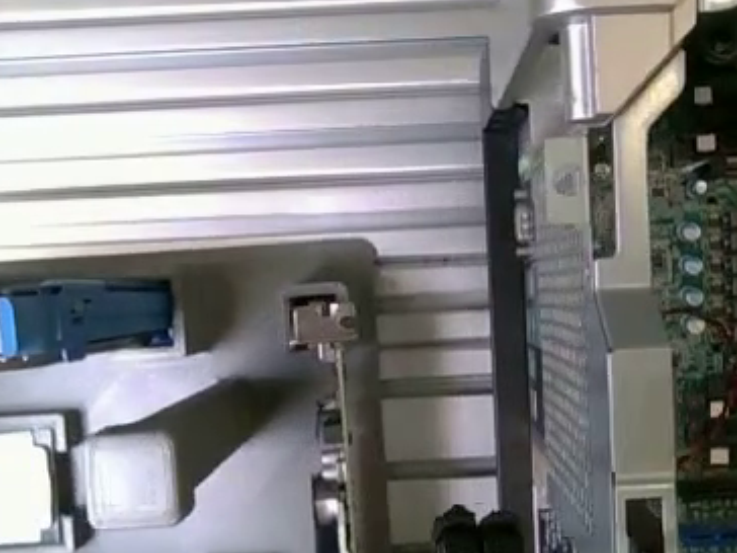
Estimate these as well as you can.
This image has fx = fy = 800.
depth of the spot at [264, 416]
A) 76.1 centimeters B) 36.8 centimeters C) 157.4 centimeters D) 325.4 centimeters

B)

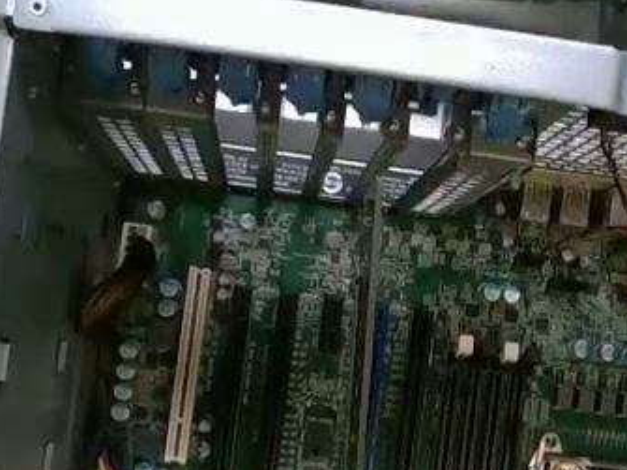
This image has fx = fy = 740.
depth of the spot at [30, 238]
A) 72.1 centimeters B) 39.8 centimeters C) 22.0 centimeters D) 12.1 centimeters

C)

